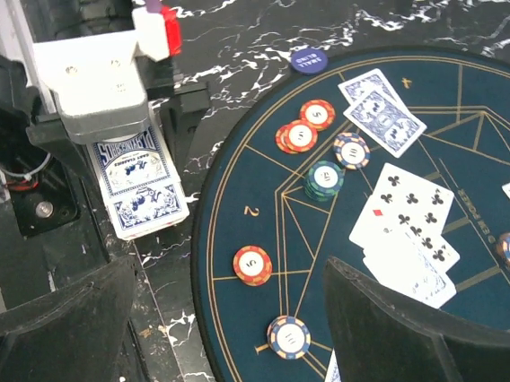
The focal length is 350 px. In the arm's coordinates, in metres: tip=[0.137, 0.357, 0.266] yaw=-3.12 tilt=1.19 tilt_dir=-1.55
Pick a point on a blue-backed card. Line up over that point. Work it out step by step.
Blue-backed card: pixel (386, 121)
Going straight down, the gripper lands at: (228, 309)
Error right in the image ≈ 0.200 m
Error up in the image ≈ 0.234 m
Image right, in the arm's axes = (cos(yaw), sin(yaw)) = (cos(-3.12), sin(-3.12)) = (-1.000, -0.022)
Image up, in the arm's axes = (-sin(yaw), cos(yaw)) = (0.022, -1.000)
Move = error right * image right + error up * image up = 0.200 * (-1.000, -0.022) + 0.234 * (0.022, -1.000) = (-0.195, -0.238) m
Target = tip + move = (0.137, 0.357) + (-0.195, -0.238) = (-0.058, 0.119) m
Length of the move = sqrt((-0.195)^2 + (-0.238)^2) = 0.308 m
Lined up before moving (within 0.02 m)? 0.308 >= 0.02, so no
